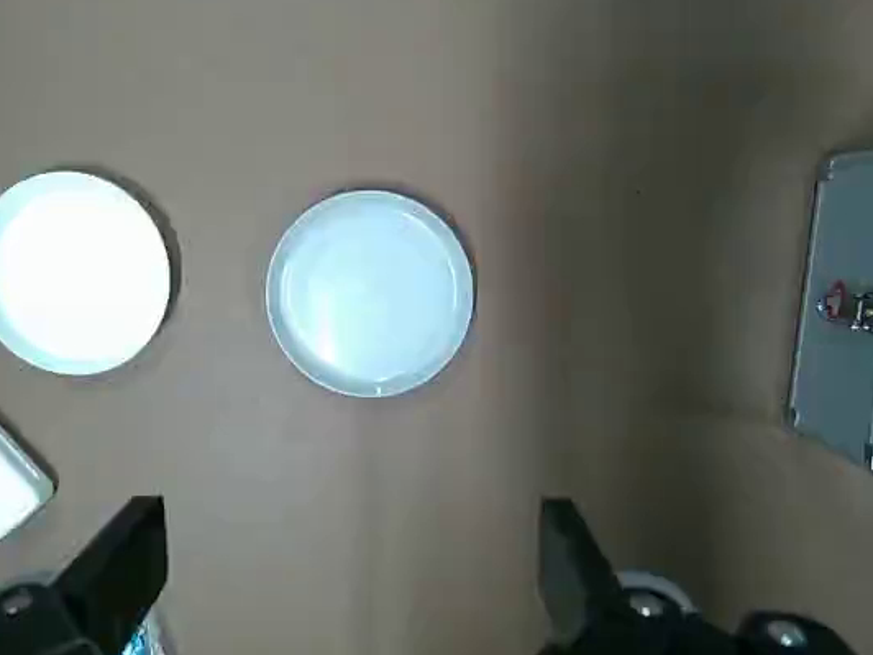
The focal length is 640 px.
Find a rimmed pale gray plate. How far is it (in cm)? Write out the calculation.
Location: (368, 291)
Endpoints: (265, 293), (475, 293)
Apparent size = 475 - 265 = 210 px
Real size ≈ 18.7 cm
Distance = focal length * real size / apparent size = 640 * 18.7 / 210 = 57.0 cm
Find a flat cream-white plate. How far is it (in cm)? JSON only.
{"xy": [69, 270], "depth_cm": 57.8}
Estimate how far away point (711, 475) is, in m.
0.596
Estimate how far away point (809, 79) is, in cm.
55.0
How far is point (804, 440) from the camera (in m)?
0.590
